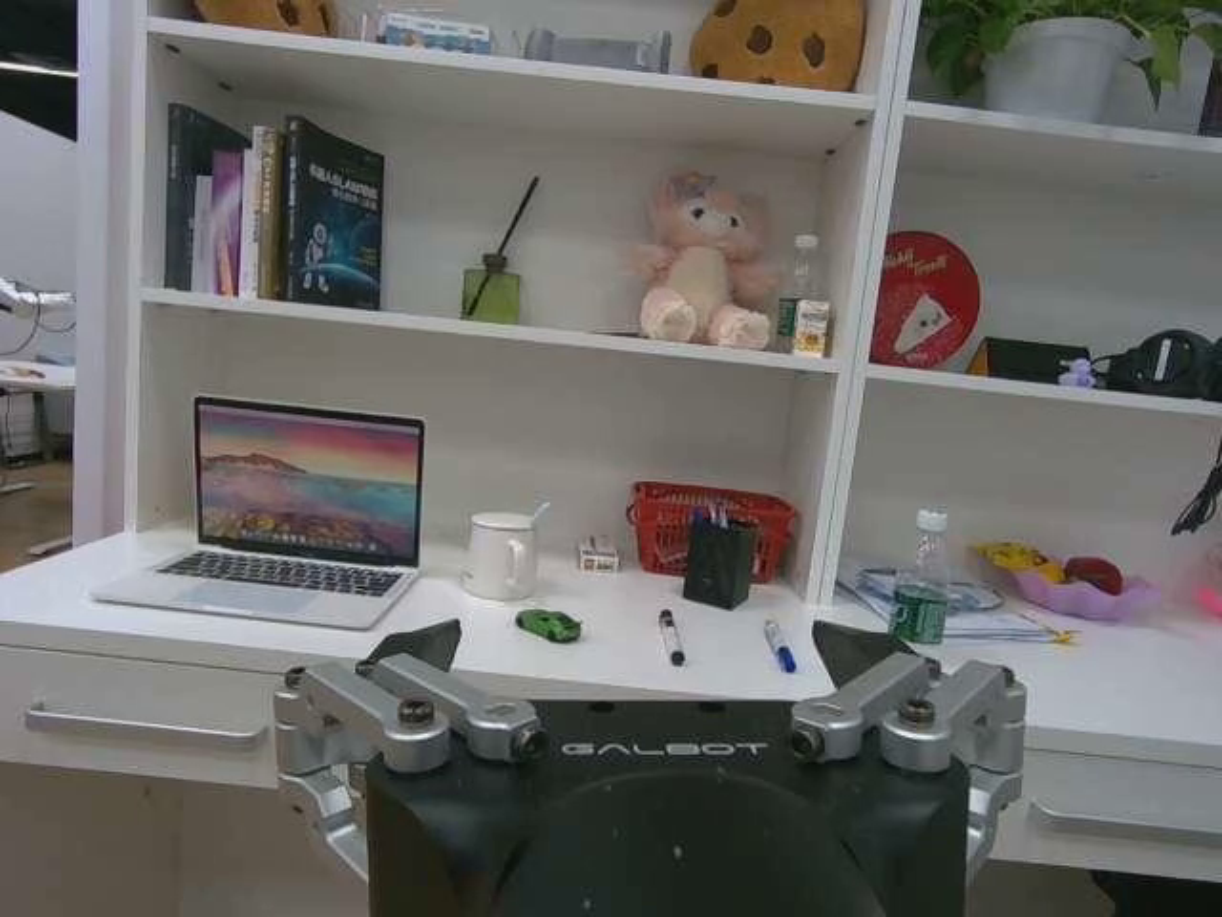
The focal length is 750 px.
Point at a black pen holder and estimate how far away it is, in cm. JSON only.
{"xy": [720, 560], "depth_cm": 99.3}
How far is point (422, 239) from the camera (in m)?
1.223
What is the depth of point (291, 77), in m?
1.066
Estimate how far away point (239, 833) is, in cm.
128.2
